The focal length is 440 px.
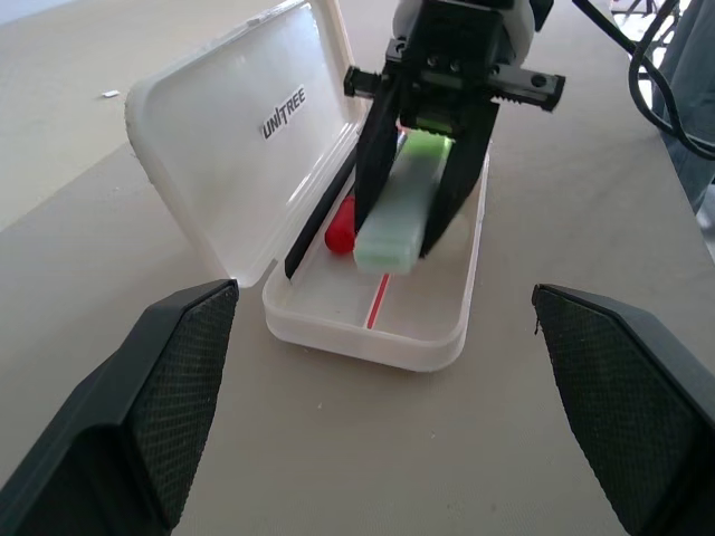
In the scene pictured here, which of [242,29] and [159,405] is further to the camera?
[242,29]

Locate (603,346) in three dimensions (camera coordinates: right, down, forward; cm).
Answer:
(4.2, 1.3, 7.5)

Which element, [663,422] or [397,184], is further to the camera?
[397,184]

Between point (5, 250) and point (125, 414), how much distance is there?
25.1 cm

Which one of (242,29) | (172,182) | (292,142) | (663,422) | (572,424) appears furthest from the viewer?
(292,142)

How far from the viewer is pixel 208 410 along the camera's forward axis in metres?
0.083

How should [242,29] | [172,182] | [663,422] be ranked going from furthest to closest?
[242,29] → [172,182] → [663,422]

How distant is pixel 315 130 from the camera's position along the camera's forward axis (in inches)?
10.12

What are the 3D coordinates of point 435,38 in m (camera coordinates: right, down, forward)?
(0.032, -0.095, 0.179)

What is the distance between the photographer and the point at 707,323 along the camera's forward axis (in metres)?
0.183

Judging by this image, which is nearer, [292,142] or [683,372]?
[683,372]

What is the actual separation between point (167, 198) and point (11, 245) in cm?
16.3

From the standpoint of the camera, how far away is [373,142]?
19.0cm

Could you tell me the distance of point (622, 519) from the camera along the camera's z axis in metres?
0.069

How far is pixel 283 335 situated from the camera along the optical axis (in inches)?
7.02

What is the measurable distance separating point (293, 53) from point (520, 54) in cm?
11.4

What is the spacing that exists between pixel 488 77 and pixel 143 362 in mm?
167

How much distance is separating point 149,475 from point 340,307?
0.451 feet

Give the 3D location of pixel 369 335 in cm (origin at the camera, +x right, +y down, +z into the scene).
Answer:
(0.4, 2.4, 16.3)

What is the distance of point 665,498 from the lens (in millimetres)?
61

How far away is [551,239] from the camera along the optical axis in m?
0.228

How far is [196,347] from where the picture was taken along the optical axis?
7.7 centimetres

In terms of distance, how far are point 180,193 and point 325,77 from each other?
15.4 cm
